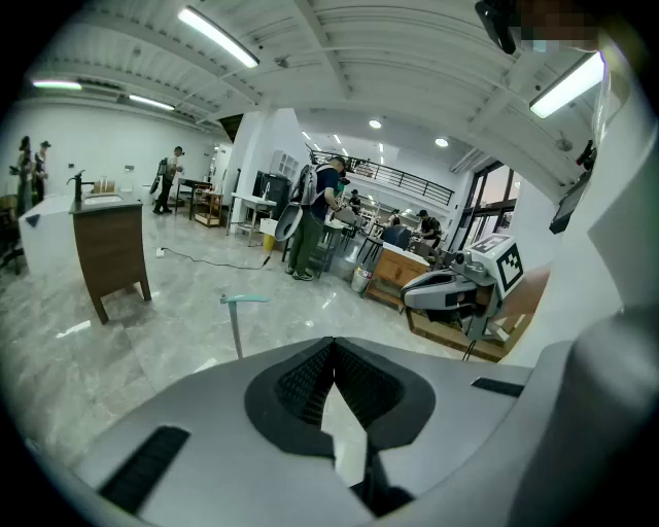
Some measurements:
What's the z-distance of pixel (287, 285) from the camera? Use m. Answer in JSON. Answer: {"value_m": 1.79}
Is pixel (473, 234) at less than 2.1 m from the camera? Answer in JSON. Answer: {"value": false}
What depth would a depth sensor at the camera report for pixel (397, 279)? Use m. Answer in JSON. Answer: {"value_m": 1.85}
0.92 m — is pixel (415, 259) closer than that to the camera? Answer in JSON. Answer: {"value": false}
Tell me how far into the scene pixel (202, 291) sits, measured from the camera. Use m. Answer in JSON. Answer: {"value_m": 1.16}
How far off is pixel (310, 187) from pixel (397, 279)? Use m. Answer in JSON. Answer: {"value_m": 1.47}
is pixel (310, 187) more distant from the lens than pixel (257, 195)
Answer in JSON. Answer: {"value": false}
